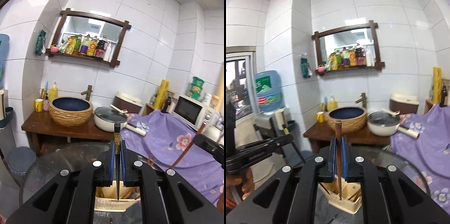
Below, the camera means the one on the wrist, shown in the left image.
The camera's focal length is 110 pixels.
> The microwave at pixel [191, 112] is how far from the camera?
approx. 31.2 inches
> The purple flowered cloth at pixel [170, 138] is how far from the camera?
approx. 33.2 inches
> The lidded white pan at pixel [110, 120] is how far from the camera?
approx. 31.1 inches
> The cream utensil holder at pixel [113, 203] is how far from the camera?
approx. 9.1 inches
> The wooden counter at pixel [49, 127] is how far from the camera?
approx. 27.5 inches
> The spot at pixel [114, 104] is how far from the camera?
approx. 42.5 inches
